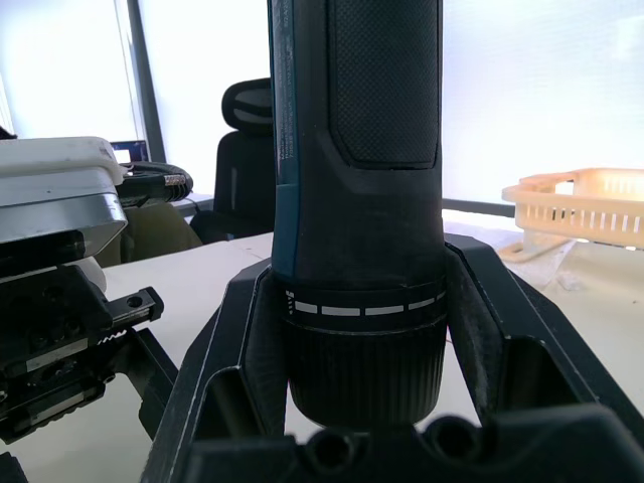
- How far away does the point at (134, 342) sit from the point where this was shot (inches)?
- Close to 5.8in.
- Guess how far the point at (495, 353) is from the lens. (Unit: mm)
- 62mm from the camera.
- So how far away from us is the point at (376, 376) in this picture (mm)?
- Its depth is about 81mm.
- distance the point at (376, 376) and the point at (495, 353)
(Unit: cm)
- Roughly 2.7cm in a straight line.
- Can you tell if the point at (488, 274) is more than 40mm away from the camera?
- Yes.
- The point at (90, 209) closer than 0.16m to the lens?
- Yes.
